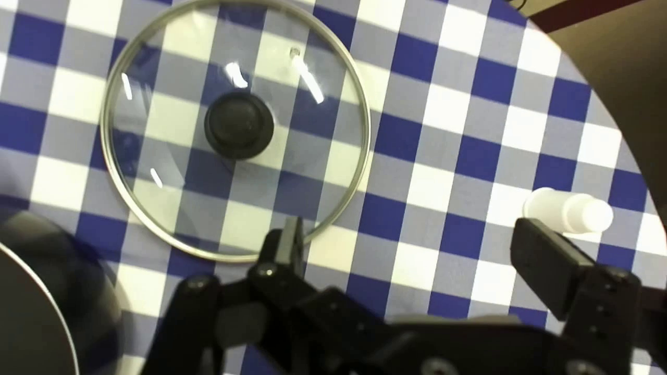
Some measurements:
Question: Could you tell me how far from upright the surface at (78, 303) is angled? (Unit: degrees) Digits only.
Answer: 5

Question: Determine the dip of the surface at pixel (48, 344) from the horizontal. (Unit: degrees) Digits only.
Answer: 2

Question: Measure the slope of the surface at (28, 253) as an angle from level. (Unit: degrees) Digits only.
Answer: 84

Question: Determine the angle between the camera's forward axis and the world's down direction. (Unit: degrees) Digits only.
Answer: 5

